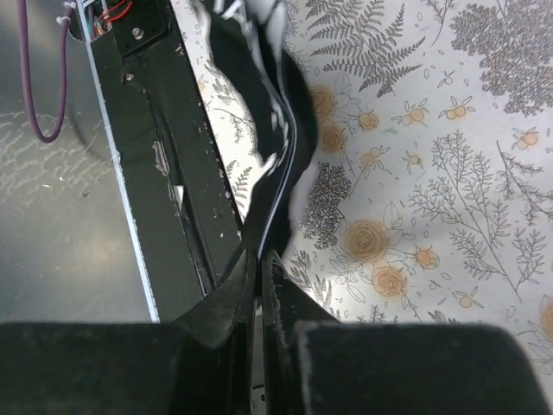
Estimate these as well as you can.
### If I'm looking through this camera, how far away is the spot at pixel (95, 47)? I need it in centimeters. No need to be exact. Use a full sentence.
In camera coordinates, the spot at pixel (95, 47) has a depth of 48 cm.

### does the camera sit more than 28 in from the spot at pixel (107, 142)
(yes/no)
no

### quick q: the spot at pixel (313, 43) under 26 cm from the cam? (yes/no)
no

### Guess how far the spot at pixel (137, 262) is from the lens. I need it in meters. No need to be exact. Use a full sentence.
In camera coordinates, the spot at pixel (137, 262) has a depth of 0.42 m.

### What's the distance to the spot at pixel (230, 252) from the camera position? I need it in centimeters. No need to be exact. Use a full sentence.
The z-distance from the camera to the spot at pixel (230, 252) is 39 cm.

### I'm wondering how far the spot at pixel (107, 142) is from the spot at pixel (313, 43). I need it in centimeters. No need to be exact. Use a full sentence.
The real-world distance between the spot at pixel (313, 43) and the spot at pixel (107, 142) is approximately 27 cm.

